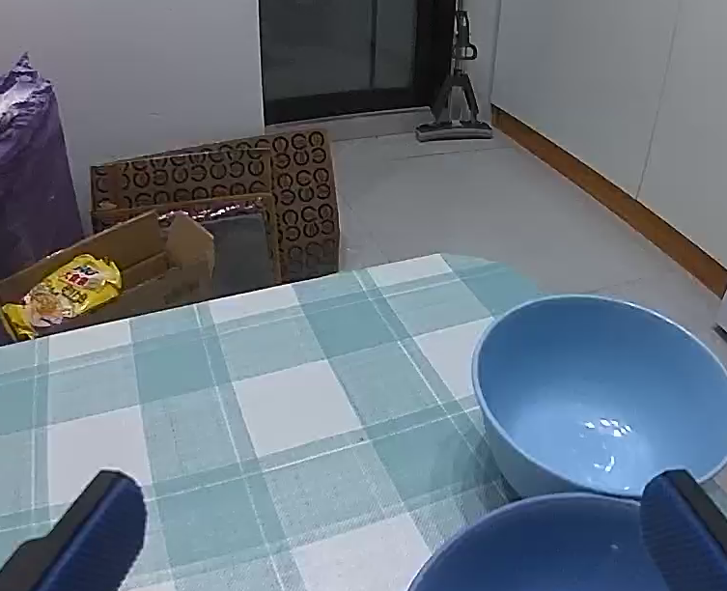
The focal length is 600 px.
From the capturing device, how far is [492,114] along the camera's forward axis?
2.052 m

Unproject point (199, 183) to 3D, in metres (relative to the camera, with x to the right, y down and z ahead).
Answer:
(-0.319, -0.216, 1.108)

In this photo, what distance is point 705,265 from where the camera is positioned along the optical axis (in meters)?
1.294

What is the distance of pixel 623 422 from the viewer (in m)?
0.388

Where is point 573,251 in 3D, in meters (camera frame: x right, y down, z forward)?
(0.534, -0.113, 1.441)

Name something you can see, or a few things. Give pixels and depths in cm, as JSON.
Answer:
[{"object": "green-checked cloth", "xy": [244, 395], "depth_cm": 42.8}, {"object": "purple bag", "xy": [3, 173], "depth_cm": 70.9}]

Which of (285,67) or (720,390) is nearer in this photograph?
(720,390)

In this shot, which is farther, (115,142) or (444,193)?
(444,193)

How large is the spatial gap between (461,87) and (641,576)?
1886mm

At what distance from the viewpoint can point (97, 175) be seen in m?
1.040

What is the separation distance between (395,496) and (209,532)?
11.8cm

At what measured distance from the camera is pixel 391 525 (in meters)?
0.341

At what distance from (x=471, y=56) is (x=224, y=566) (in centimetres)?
187.3

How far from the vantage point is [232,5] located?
99.5cm

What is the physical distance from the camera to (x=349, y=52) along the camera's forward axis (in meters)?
1.818

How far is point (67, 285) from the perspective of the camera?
79.3cm

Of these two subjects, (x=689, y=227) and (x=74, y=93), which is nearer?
(x=74, y=93)

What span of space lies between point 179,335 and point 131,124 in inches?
29.15
